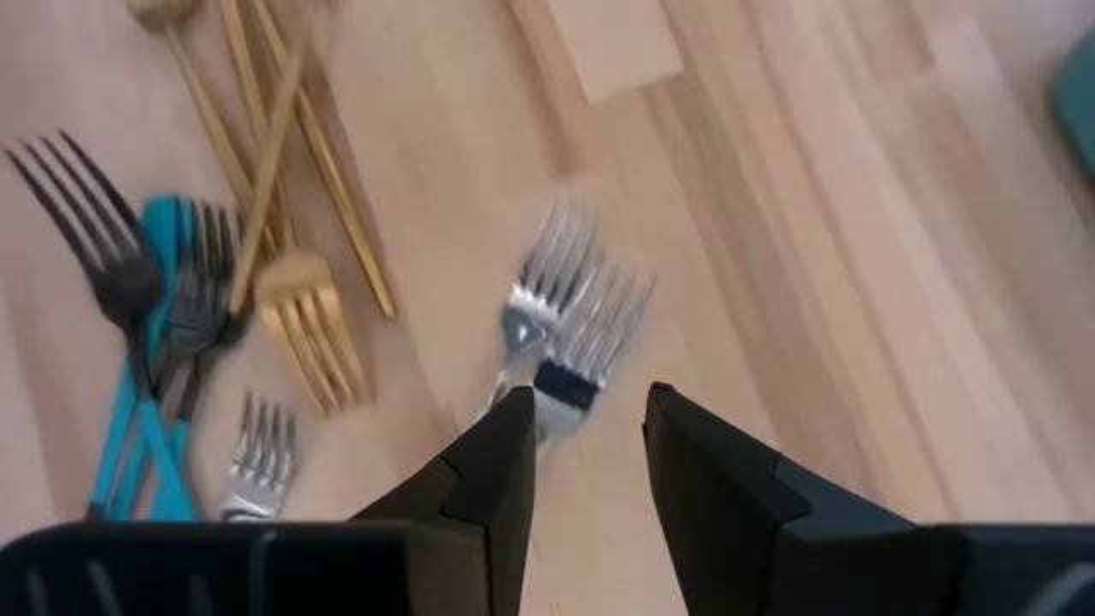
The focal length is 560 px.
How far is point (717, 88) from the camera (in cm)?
21.8
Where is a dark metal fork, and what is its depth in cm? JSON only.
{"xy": [108, 242], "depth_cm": 20.4}
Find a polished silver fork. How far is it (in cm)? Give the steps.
Pixel: (553, 281)
Edge pixels: (510, 294), (558, 322)
Apparent span = √((558 − 510)² + (322 − 294)²) = 56 px
Physical span ≈ 2.1 cm
Depth = focal length × physical span / apparent span = 560 × 2.1 / 56 = 21.0 cm
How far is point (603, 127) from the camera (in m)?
0.215
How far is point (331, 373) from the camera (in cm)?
19.8
